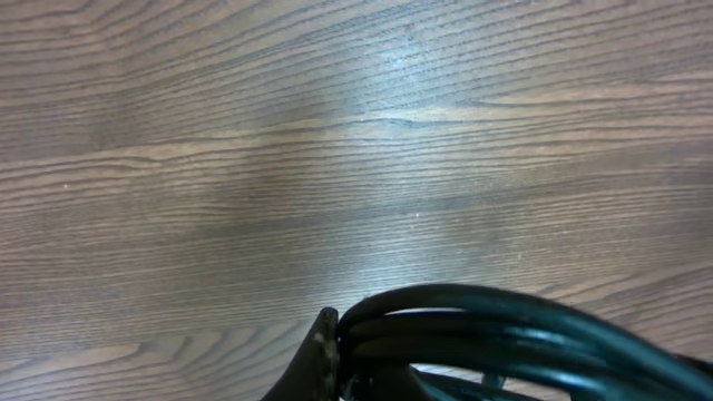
point x=462, y=117 distance from lens ... 279 millimetres
depth of point x=72, y=156 ... 271 millimetres
point x=510, y=205 range from camera ... 296 millimetres
point x=111, y=291 z distance from camera ... 295 millimetres
point x=364, y=55 depth value ... 266 millimetres
